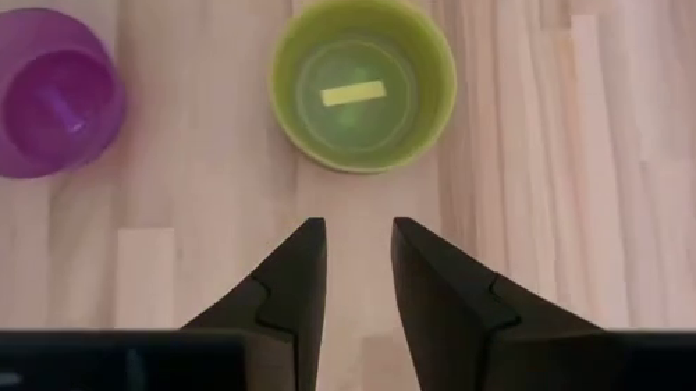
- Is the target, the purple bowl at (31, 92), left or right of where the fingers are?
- Left.
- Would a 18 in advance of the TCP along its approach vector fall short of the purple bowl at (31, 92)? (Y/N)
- N.
